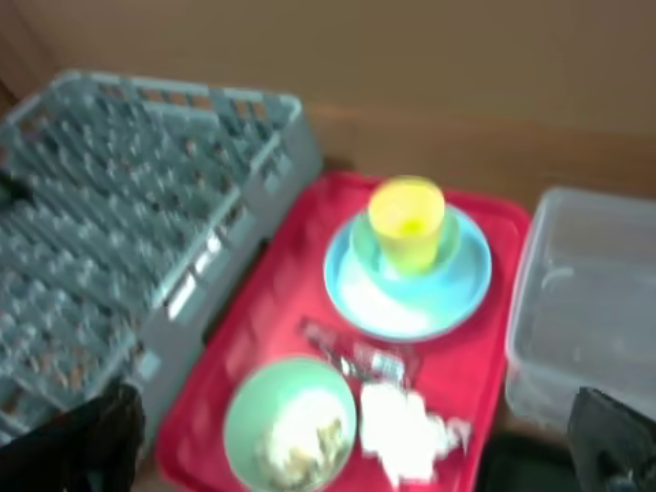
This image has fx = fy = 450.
fingertips to the white napkin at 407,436, full move in tool frame pls
I need it in meters.
Answer: 0.042 m right, 0.233 m down, 0.203 m forward
How far must the fingertips go to be at the green bowl at 298,375, in meters?
Answer: 0.351 m
